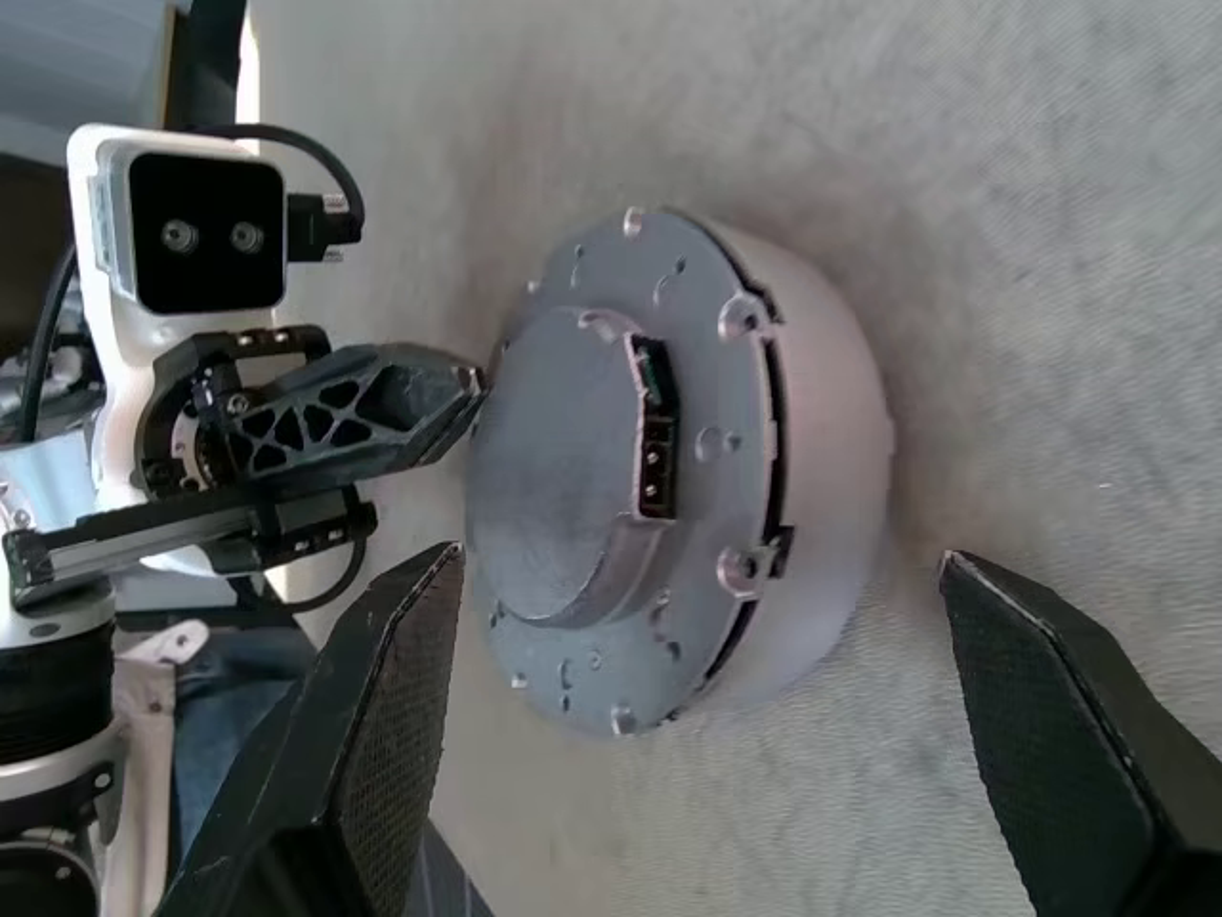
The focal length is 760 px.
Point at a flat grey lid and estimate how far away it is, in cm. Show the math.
Location: (573, 497)
Endpoints: (616, 735), (739, 230)
Size in pixels = √((739 - 616)² + (735 - 230)²) = 520 px
Real size ≈ 8.2 cm
Depth = focal length × real size / size in pixels = 760 × 8.2 / 520 = 12.0 cm
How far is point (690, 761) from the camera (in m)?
0.158
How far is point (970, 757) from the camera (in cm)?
10.7
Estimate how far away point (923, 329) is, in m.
0.114
